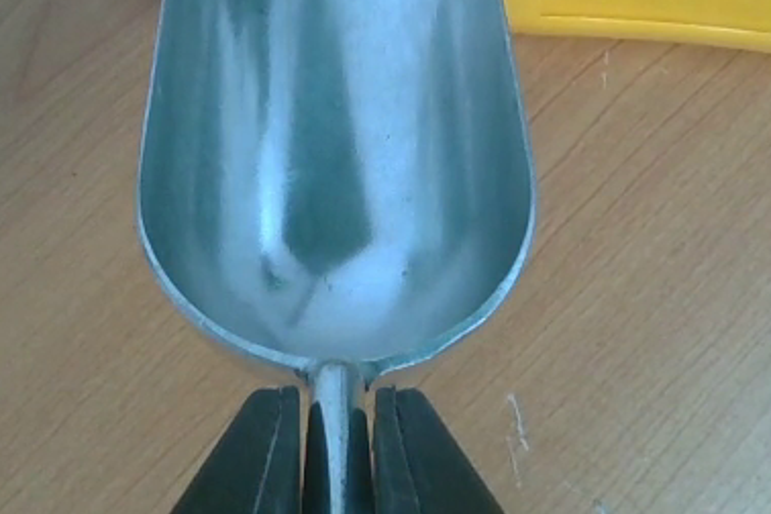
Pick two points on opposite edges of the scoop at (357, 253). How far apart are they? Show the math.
Real size: about 5.7 cm
Edges: (147, 253), (523, 253)
Size in pixels = 523 - 147 = 376 px
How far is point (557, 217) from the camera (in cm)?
30.6
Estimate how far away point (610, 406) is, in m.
0.291
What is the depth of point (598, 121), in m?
0.310
